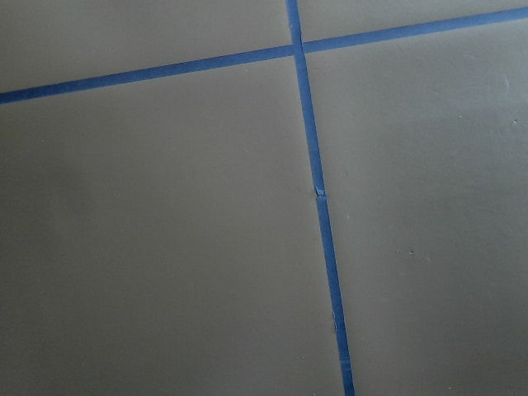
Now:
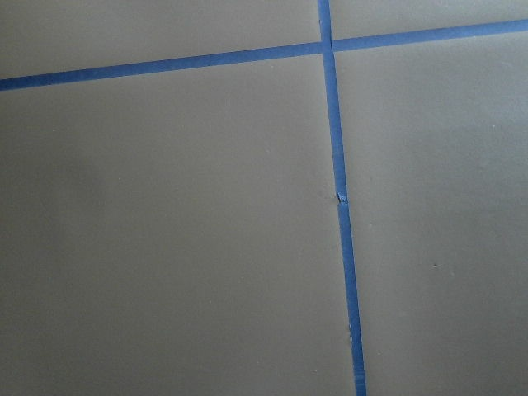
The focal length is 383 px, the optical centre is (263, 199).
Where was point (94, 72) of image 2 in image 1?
[78, 83]
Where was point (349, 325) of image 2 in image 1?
[332, 313]
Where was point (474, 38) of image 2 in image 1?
[438, 34]
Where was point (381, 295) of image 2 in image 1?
[362, 283]
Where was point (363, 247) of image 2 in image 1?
[342, 238]
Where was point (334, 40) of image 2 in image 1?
[304, 42]
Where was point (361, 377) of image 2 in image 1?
[347, 362]
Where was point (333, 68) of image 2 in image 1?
[305, 69]
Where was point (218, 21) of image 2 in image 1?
[193, 30]
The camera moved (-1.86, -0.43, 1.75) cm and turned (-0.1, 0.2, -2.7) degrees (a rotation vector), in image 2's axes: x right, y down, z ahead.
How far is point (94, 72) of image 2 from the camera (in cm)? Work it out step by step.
Match in image 1: (78, 83)
Lens distortion: small
Without the rotation = (78, 83) rotated by (0.1, -0.2, 2.7) degrees = (82, 73)
Shift in x = 82 - 94 = -12 px
Pixels from centre = 82 - 263 = -181 px
Depth = (focal length * move right - pixels from centre * move ahead) / shift = (383 * (-1.86) - (-181) * 1.75) / (-12) = (-712.38 - (-316.75)) / (-12) = -395.63 / (-12) = 33.0 cm
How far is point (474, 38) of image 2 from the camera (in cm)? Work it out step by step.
Match in image 1: (438, 34)
Lens distortion: small
Without the rotation = (438, 34) rotated by (0.1, -0.2, 2.7) degrees = (444, 42)
Shift in x = 444 - 474 = -30 px
Pixels from centre = 444 - 263 = 181 px
Depth = (focal length * move right - pixels from centre * move ahead) / shift = (383 * (-1.86) - 181 * 1.75) / (-30) = (-712.38 - 316.75) / (-30) = -1029.13 / (-30) = 34.3 cm
